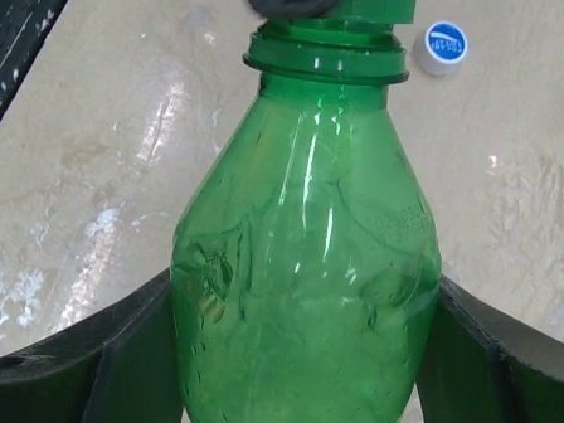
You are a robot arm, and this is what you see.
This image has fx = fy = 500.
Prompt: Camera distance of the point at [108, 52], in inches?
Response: roughly 11.3 in

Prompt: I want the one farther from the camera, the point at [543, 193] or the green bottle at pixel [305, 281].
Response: the point at [543, 193]

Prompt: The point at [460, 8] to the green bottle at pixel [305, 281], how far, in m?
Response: roughly 0.301 m

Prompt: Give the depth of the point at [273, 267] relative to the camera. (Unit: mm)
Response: roughly 93 mm

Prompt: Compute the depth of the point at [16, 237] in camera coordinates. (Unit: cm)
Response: roughly 26.4 cm

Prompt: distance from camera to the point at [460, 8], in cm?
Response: roughly 32.6 cm

